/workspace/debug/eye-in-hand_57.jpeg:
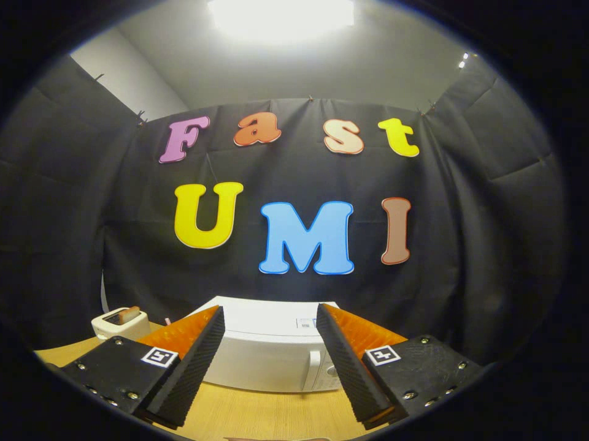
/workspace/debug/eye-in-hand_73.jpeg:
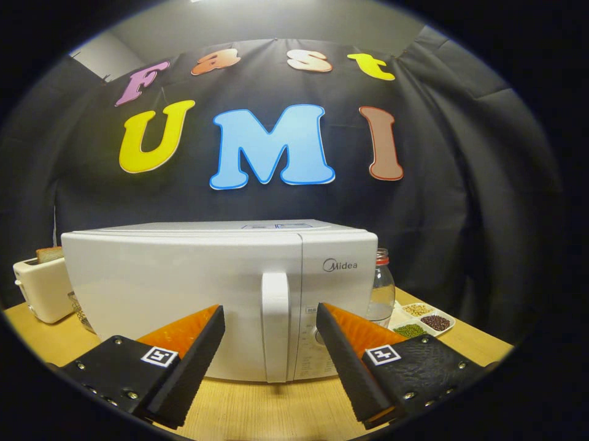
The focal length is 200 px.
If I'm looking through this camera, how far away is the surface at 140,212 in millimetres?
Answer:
493 mm
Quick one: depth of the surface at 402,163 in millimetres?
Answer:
572 mm
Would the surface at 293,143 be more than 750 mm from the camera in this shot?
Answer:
Nope
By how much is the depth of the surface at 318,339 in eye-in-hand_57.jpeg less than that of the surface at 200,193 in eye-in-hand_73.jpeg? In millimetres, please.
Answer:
177 mm
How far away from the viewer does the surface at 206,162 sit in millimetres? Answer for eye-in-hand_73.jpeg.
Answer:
514 mm
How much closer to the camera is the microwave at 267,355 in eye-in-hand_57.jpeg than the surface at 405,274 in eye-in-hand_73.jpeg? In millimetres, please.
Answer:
259 mm
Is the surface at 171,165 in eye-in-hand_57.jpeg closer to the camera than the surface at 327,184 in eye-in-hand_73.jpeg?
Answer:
Nope
